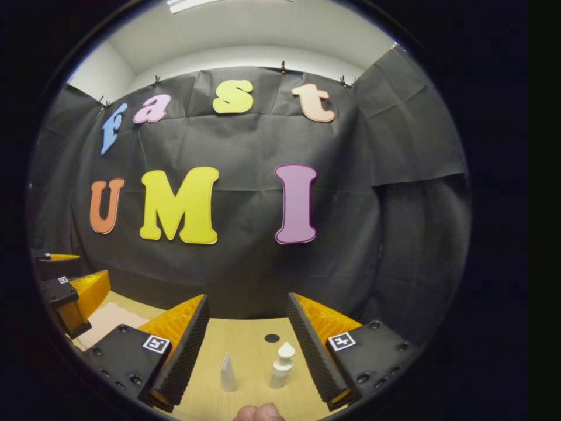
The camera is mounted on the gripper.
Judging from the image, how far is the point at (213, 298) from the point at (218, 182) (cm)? 53.6 cm
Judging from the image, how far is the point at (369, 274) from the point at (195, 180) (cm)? 89.0 cm
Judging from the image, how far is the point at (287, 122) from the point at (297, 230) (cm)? 51.1 cm
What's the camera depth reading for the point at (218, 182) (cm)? 69.3 cm
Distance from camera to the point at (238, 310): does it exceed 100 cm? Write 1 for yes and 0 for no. 0
